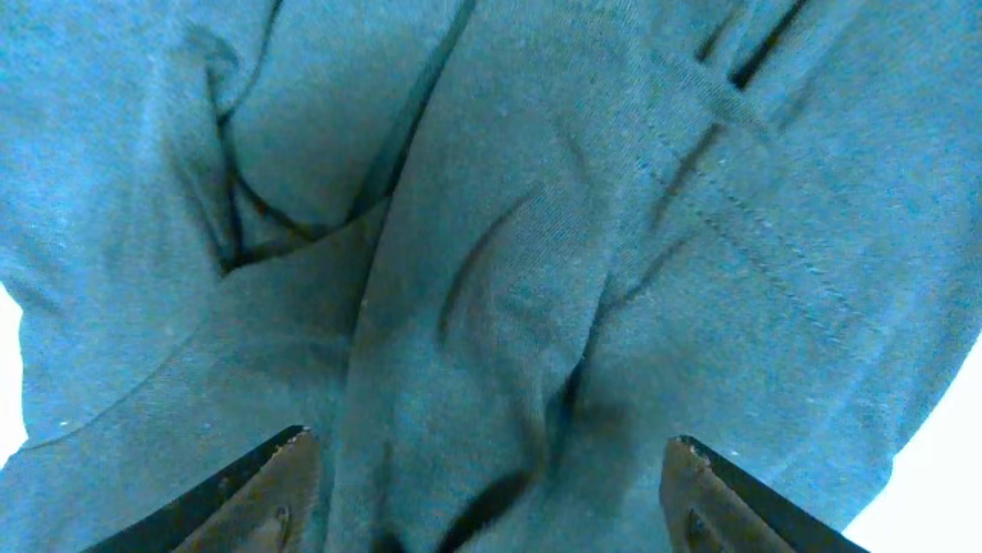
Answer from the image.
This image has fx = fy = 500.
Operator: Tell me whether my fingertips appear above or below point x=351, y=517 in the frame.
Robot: above
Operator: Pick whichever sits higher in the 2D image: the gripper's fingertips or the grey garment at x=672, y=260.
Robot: the grey garment at x=672, y=260
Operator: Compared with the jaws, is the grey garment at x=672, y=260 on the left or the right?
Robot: right
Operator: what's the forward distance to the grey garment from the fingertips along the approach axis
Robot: 40mm
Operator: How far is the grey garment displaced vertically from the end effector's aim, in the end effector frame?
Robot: 22mm up
